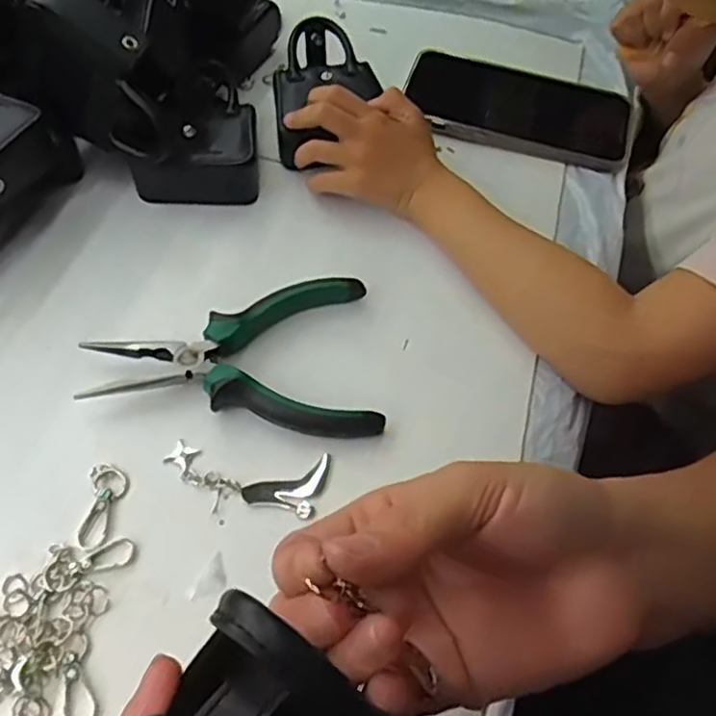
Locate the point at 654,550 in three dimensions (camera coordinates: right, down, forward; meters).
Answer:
(0.103, 0.067, 0.237)

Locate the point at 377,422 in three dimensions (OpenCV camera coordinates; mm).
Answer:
(10, 33, 352)

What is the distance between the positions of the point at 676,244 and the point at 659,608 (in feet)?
0.939

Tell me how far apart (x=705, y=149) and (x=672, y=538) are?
28.3cm

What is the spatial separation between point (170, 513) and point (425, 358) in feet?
0.516

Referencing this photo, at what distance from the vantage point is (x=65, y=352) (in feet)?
1.219

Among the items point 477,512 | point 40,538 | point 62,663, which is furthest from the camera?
point 40,538

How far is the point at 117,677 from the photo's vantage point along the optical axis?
290 mm

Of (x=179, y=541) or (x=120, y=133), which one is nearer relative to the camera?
(x=179, y=541)

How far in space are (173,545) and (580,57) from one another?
486mm

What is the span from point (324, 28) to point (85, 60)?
17.1 cm

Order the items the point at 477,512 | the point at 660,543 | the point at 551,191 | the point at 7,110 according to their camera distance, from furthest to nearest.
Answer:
1. the point at 551,191
2. the point at 7,110
3. the point at 660,543
4. the point at 477,512

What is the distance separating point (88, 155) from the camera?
452mm

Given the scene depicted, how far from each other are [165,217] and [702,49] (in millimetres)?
364

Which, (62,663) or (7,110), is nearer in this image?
(62,663)

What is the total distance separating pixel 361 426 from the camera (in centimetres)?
35.0

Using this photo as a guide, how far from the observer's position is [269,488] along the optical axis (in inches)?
13.26

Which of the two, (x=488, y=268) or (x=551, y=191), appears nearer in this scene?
(x=488, y=268)

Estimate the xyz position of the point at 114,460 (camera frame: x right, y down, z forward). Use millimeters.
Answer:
(-121, 51, 341)

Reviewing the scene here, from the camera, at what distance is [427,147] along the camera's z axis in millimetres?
433

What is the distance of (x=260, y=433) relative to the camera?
35.0 cm

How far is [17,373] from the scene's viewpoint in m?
0.370

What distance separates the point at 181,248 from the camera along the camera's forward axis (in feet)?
1.388
